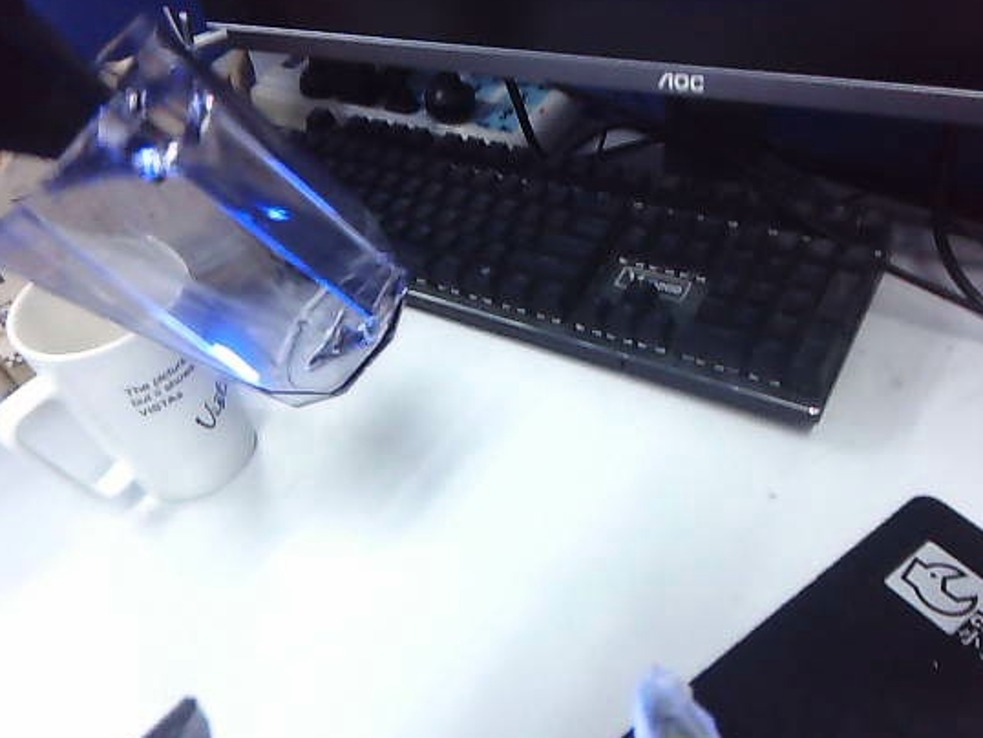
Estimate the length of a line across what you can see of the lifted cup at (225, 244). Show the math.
Real size: about 9.6 cm
Opposite edges: (76, 137), (377, 352)
Apparent size = sqrt((377 - 76)^2 + (352 - 137)^2) = 370 px
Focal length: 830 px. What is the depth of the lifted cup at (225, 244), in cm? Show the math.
Depth = focal length * real size / apparent size = 830 * 9.6 / 370 = 21.5 cm
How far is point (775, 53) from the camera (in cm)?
40.3
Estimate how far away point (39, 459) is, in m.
0.40
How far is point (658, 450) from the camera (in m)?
0.44
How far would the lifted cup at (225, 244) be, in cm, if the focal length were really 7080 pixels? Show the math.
Depth = focal length * real size / apparent size = 7080 * 9.6 / 370 = 183.7 cm
